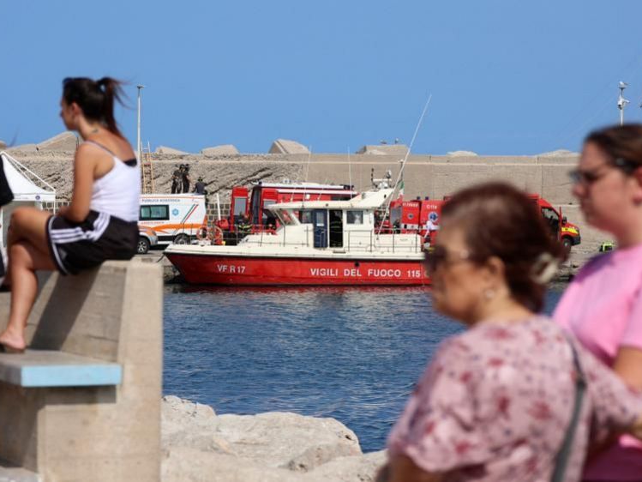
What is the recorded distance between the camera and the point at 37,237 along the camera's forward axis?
5.09 meters

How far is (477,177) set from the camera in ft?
160

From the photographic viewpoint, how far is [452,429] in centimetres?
235

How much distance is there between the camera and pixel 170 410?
37.5 ft

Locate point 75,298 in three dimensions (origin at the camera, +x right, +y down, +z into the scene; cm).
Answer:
(-106, 25, 540)

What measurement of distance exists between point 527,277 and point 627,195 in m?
0.42

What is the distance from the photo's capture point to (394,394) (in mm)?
17487

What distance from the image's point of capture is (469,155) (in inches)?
1990

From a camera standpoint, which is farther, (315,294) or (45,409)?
(315,294)

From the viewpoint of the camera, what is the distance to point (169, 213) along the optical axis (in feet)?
135

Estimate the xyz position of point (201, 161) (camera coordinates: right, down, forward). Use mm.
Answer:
(-4808, -3177, 50137)

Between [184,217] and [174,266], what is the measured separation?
599 centimetres

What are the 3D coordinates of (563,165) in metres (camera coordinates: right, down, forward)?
(9.43, -2.95, 48.46)

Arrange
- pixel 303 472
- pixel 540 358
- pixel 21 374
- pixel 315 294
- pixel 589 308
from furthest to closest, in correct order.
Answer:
pixel 315 294 > pixel 303 472 > pixel 21 374 > pixel 589 308 > pixel 540 358

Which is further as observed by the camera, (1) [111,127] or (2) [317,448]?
(2) [317,448]

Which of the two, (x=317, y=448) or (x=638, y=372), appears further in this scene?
(x=317, y=448)

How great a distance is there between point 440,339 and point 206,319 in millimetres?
5877

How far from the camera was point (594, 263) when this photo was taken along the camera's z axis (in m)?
2.95

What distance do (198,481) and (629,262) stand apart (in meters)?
4.20

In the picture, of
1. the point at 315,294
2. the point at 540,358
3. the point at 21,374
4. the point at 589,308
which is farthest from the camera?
the point at 315,294

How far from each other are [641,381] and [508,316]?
368 mm

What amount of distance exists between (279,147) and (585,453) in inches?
2055

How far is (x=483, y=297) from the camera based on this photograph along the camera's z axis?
253cm
